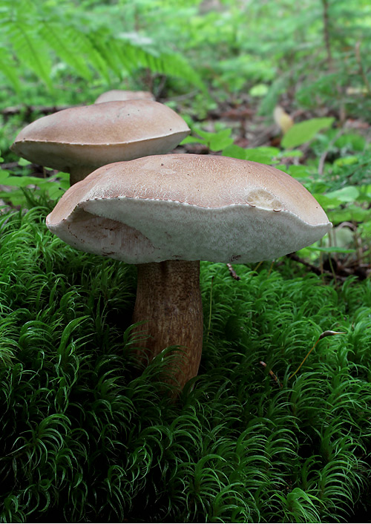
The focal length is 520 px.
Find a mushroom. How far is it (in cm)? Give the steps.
Location: (185, 231)
Opposite edges: (67, 243), (323, 211)
Size in the image = sqrt((323 - 67)^2 + (243 - 211)^2) = 258 px
Actual size: about 10.6 cm
Depth = focal length * actual size / size in the image = 520 * 10.6 / 258 = 21.4 cm
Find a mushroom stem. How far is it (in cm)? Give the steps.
Location: (171, 312)
Opposite edges: (162, 262), (183, 385)
Size in the image = sqrt((183 - 162)^2 + (385 - 262)^2) = 125 px
Actual size: about 6.2 cm
Depth = focal length * actual size / size in the image = 520 * 6.2 / 125 = 25.8 cm
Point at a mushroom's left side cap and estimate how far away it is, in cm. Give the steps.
Location: (101, 134)
Opposite edges: (10, 148), (185, 124)
Size in the image = sqrt((185 - 10)^2 + (148 - 124)^2) = 177 px
Actual size: about 9.4 cm
Depth = focal length * actual size / size in the image = 520 * 9.4 / 177 = 27.6 cm
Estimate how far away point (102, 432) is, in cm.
23.0
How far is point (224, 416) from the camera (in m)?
0.257
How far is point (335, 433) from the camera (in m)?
0.267
